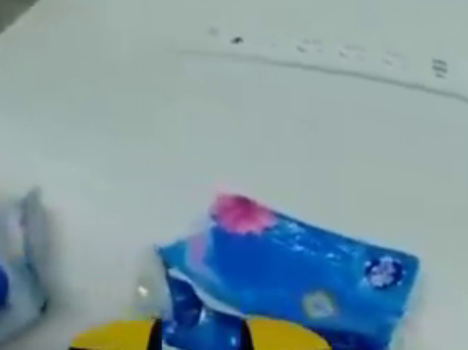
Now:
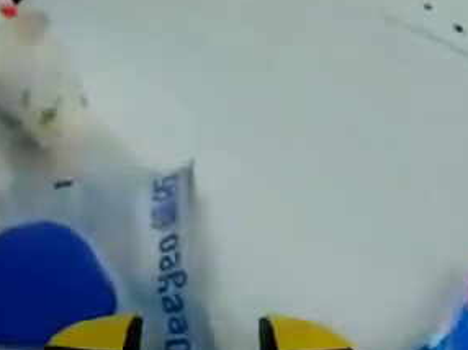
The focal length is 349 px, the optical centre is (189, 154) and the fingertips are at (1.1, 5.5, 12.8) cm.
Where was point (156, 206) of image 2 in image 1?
[20, 219]
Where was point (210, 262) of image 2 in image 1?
[55, 248]
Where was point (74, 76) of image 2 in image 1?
out of view
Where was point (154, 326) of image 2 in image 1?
[27, 291]
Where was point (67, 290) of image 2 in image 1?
out of view
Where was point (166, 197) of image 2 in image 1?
[24, 211]
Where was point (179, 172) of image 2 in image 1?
[28, 194]
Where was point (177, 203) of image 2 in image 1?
[27, 213]
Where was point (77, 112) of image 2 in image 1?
out of view
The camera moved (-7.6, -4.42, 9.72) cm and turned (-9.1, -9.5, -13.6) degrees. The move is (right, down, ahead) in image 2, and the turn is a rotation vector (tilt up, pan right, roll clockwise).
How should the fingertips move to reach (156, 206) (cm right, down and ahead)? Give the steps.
In image 1: (20, 219)
Lens distortion: large, but it mostly cancels out here
Without the rotation = (20, 219) rotated by (9.1, 9.5, 13.6) degrees = (84, 129)
Shift in y = 129 - 206 = -77 px
Pixels from centre = 129 - 154 = -25 px
Depth = (focal length · move down - pixels from centre · move ahead) / shift = (349 · (-4.42) - (-25) · 9.72) / (-77) = (-1542.58 - (-243)) / (-77) = -1299.58 / (-77) = 16.9 cm
Right of the camera = (x - centre x) · depth / focal length = (156 - 189) · 16.9 / 349 = -1.6 cm
Down from the camera = (y - centre y) · depth / focal length = (206 - 154) · 16.9 / 349 = 2.5 cm
Offset = (right, down, depth) - fingertips = (-1.6, 2.5, 16.9) - (1.1, 5.5, 12.8) = (-2.7, -3.0, 4.1) cm
Between the fingers? no
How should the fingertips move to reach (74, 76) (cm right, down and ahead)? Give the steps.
In image 1: out of view, so can't triangulate
Depth ≈ 21.3 cm
Right of the camera ≈ -7.5 cm
Down from the camera ≈ -5.1 cm
Offset = (right, down, depth) - fingertips = (-7.5, -5.1, 21.3) - (1.1, 5.5, 12.8) = (-8.6, -10.6, 8.5) cm
Between the fingers? no
